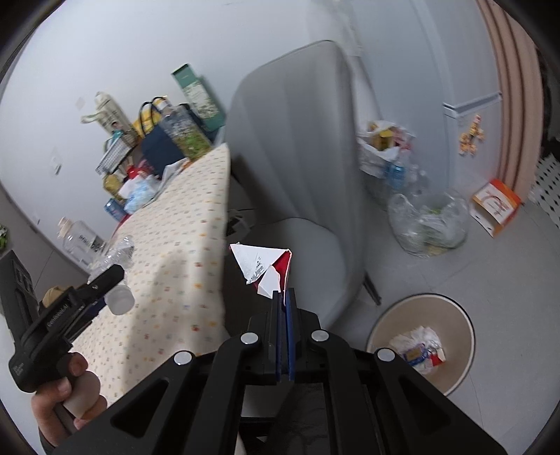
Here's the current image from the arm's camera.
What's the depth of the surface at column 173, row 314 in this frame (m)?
0.221 m
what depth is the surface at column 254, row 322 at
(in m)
0.089 m
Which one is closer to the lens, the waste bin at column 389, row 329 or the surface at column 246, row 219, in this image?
the waste bin at column 389, row 329
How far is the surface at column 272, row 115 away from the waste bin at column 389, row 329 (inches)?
23.6 in
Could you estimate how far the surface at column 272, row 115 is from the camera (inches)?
18.6 in
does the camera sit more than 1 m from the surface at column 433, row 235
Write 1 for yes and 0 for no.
0
